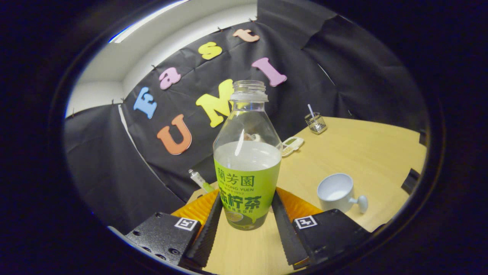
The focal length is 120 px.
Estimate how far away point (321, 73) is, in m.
0.811
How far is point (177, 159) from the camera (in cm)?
89.1
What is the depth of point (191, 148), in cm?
89.9
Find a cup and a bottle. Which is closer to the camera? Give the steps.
Cup: at (315, 122), depth ≈ 62.0 cm
Bottle: at (248, 146), depth ≈ 9.3 cm
Compare the depths: 9.3 < 62.0
Closer to the camera: bottle
